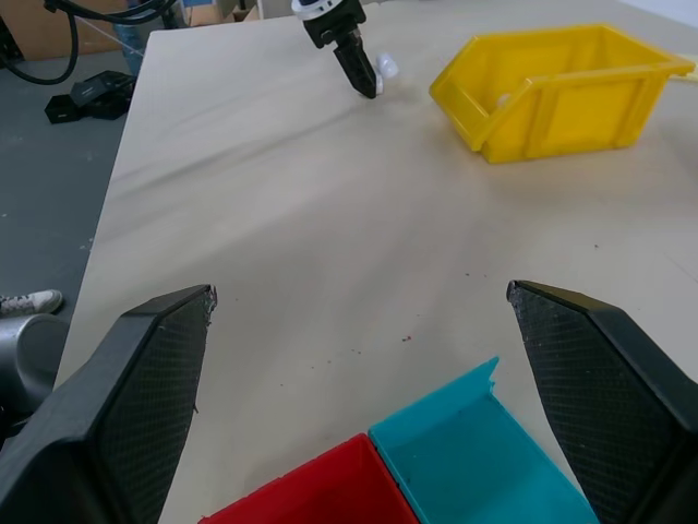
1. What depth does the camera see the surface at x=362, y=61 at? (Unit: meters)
I'd estimate 0.451 meters.
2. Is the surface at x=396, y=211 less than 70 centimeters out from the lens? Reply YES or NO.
YES
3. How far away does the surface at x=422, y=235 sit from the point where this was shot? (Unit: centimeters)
I'd say 31.3 centimeters.
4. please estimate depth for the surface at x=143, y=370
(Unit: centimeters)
Maybe 6.5 centimeters.
